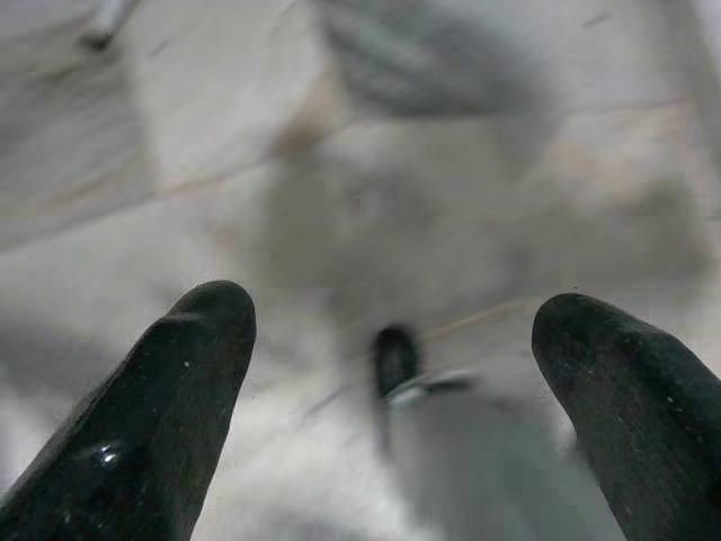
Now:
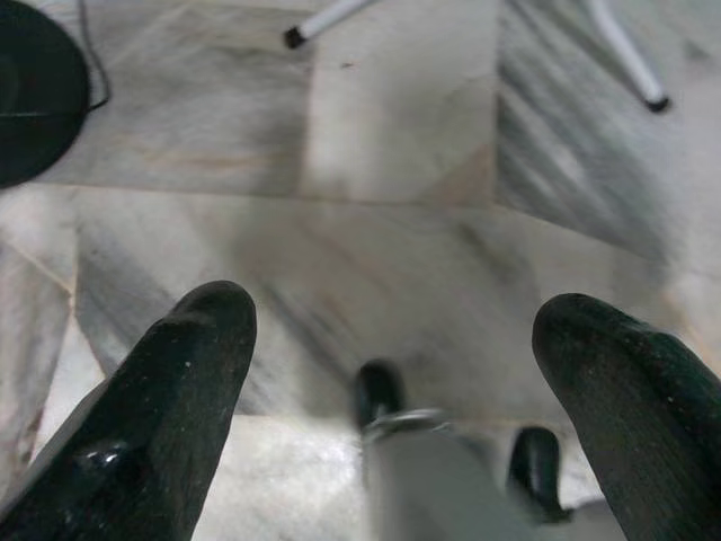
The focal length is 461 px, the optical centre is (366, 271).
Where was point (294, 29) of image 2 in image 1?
[93, 34]
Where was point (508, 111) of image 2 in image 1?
[334, 25]
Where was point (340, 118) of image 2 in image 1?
[174, 102]
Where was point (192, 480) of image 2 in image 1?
on the gripper
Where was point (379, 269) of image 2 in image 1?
[263, 231]
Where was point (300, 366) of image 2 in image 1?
hidden
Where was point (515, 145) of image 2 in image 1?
[353, 57]
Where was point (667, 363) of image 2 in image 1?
on the gripper
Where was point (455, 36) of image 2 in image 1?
out of view
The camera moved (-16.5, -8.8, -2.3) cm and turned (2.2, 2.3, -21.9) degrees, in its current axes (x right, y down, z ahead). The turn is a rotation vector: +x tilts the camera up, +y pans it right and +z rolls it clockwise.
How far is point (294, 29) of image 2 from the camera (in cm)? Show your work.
Match in image 1: (93, 34)
Lens distortion: small
Corrected for the turn = (93, 34) rotated by (-2.2, -2.3, 21.9) degrees = (180, -36)
Disparity in x = 180 − 294 = -114 px
Pixels from centre = 180 − 366 = -186 px
Depth = (focal length × move right − pixels from centre × move ahead) / disparity = (461 × (-16.5) − (-186) × (-2.3)) / (-114) = (-7606.5 − 427.8) / (-114) = -8034.3 / (-114) = 70.5 cm
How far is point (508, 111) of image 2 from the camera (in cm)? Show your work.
Match in image 1: (334, 25)
Lens distortion: small
Corrected for the turn = (334, 25) rotated by (-2.2, -2.3, 21.9) degrees = (406, 49)
Disparity in x = 406 − 508 = -102 px
Pixels from centre = 406 − 366 = 40 px
Depth = (focal length × move right − pixels from centre × move ahead) / disparity = (461 × (-16.5) − 40 × (-2.3)) / (-102) = (-7606.5 − (-92)) / (-102) = -7514.5 / (-102) = 73.7 cm
